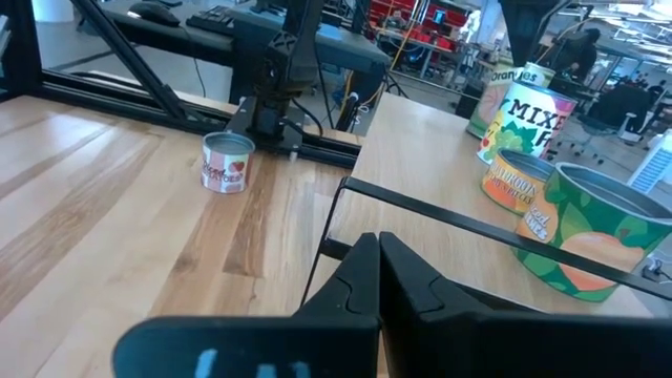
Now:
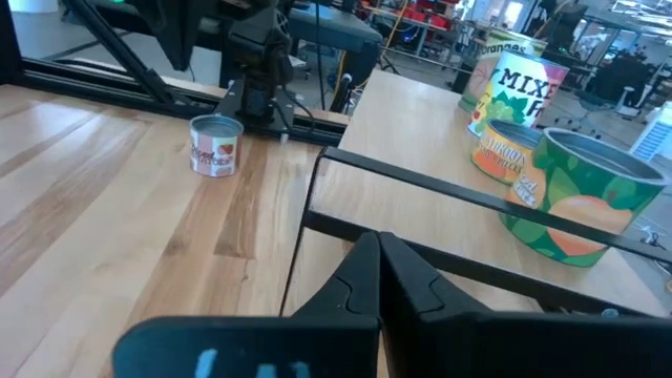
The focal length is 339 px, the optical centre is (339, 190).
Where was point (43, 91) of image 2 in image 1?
[59, 103]
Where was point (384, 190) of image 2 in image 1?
[398, 218]
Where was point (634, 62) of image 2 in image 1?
[636, 89]
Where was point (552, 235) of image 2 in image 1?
[564, 269]
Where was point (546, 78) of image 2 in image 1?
[555, 110]
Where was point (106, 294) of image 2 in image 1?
[116, 309]
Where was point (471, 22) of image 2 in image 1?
[476, 45]
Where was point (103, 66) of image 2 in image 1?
[118, 80]
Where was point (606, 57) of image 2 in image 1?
[608, 83]
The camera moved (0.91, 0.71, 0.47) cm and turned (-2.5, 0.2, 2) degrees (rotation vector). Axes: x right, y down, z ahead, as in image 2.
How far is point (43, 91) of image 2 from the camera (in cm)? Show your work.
Match in image 1: (59, 103)
Lens distortion: small
Without the rotation = (59, 103) rotated by (2.5, -0.2, -2) degrees = (51, 97)
Parallax in x = 51 - 43 = 8 px, too small to triangulate
Depth by eye: about 51.0 cm
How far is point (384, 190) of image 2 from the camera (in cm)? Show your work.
Match in image 1: (398, 218)
Lens distortion: small
Without the rotation = (398, 218) rotated by (2.5, -0.2, -2) degrees = (397, 201)
Parallax in x = 397 - 384 = 13 px
Pixels from centre = 397 - 339 = 58 px
Depth = (focal length * move right - pixels from centre * move ahead) / parallax = (339 * 0.91 - 58 * 0.47) / 13 = (308.49 - 27.26) / 13 = 281.23 / 13 = 21.6 cm
